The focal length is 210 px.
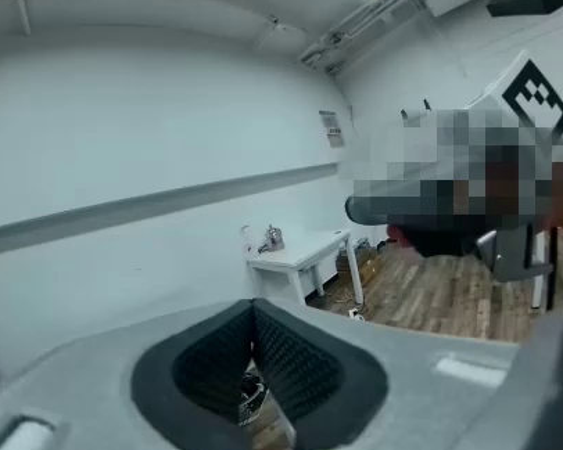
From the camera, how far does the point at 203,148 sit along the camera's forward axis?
1444 mm

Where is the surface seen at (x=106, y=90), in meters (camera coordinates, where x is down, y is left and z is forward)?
(-0.909, 1.185, 0.952)

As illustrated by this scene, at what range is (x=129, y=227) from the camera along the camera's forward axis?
1.189 meters

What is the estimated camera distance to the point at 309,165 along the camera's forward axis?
2.258 metres

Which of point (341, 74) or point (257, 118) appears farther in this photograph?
point (341, 74)

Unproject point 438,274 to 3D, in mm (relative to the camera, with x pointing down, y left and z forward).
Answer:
(546, -1646, 1966)

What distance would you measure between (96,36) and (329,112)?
2.806 m

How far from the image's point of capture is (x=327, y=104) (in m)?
2.706

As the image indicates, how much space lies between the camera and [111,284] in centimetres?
108.6

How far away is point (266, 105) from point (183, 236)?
4.973 ft

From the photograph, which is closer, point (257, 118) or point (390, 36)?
point (257, 118)

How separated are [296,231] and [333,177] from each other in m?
1.062

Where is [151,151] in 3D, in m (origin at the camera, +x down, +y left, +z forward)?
(-0.488, 0.869, 1.186)

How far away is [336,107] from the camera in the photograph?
2855 mm

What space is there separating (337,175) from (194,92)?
2.109m

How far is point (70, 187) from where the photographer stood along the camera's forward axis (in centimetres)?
84.2

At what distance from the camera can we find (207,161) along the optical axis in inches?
57.52

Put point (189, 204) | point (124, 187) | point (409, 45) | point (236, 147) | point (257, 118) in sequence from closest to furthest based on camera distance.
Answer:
point (124, 187) < point (189, 204) < point (236, 147) < point (257, 118) < point (409, 45)

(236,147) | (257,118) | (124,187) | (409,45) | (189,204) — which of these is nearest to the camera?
(124,187)

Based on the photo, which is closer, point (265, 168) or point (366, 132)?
point (265, 168)

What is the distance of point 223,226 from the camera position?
5.472 ft

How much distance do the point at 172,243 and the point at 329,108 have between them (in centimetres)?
269.0

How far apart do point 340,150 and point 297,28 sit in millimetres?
1624
